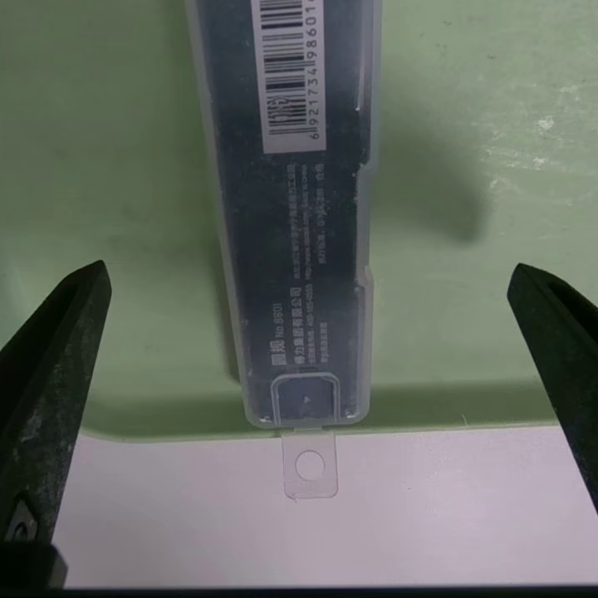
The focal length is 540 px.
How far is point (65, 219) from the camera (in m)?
0.14
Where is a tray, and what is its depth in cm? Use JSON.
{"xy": [589, 119], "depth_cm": 12.2}
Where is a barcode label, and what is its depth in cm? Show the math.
Position in the image: (301, 46)
Edge pixels: (257, 77), (324, 73)
Span in the image = √((324 − 257)² + (77 − 73)²) = 67 px
Real span ≈ 1.3 cm
Distance from the camera = focal length × real span ÷ span in the image = 540 × 1.3 ÷ 67 = 10.5 cm
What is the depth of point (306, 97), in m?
0.11
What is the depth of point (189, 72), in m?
0.12
